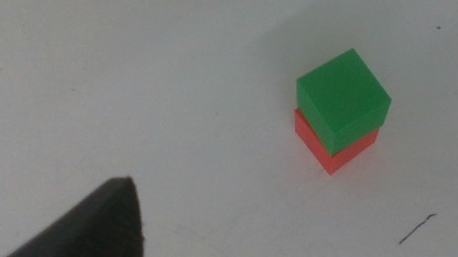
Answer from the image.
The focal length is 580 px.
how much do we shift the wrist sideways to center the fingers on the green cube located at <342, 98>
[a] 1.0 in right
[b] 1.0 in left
a
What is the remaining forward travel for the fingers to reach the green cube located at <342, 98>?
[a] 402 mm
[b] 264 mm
b
